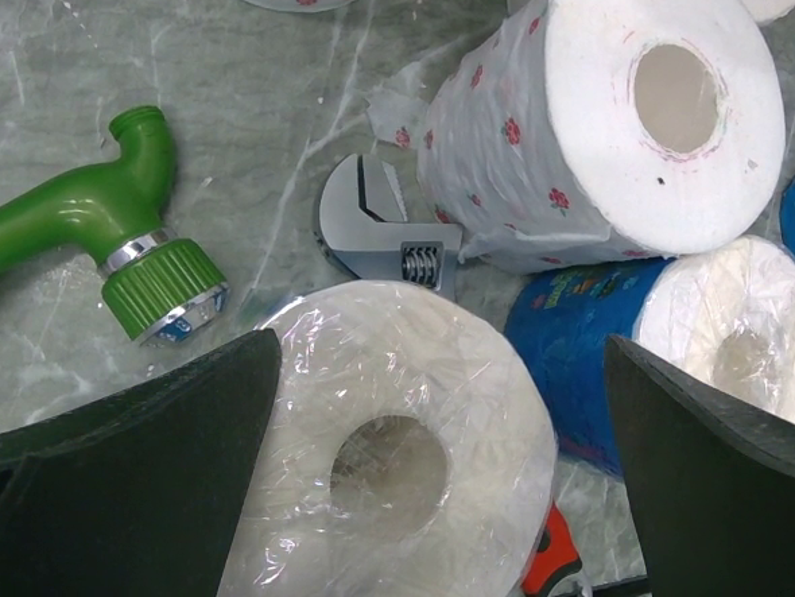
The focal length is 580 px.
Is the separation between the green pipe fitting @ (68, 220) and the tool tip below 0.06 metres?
no
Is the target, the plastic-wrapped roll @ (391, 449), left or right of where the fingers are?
Left, as far as I can tell.
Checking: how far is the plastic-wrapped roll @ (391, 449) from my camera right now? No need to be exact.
Roughly 0.16 metres.
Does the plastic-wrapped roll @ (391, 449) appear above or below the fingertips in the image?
The plastic-wrapped roll @ (391, 449) appears below the fingertips in the image.
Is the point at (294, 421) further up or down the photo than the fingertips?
The point at (294, 421) is further down in the photo.
